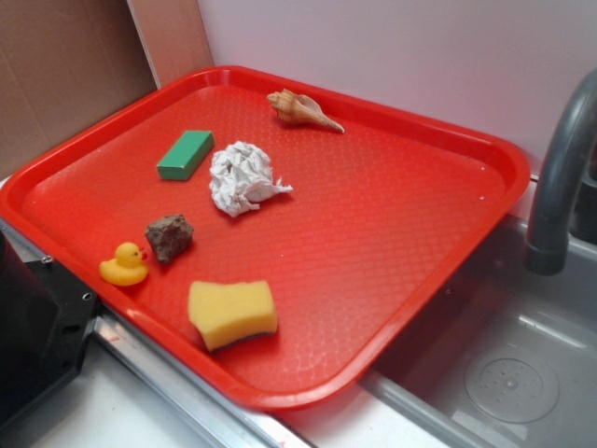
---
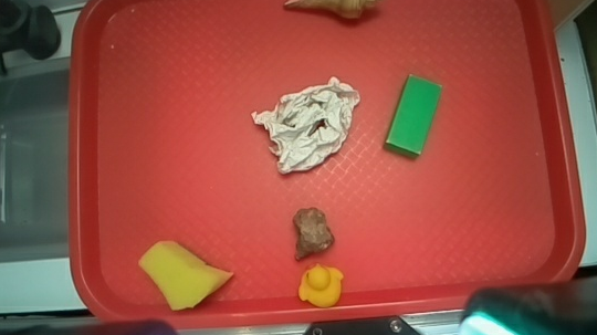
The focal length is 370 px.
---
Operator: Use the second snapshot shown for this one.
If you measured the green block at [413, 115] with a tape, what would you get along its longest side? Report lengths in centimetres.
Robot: 7.4
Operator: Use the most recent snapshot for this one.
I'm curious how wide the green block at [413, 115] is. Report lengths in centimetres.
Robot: 3.3
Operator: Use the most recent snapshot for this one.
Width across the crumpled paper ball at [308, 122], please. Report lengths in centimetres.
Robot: 8.8
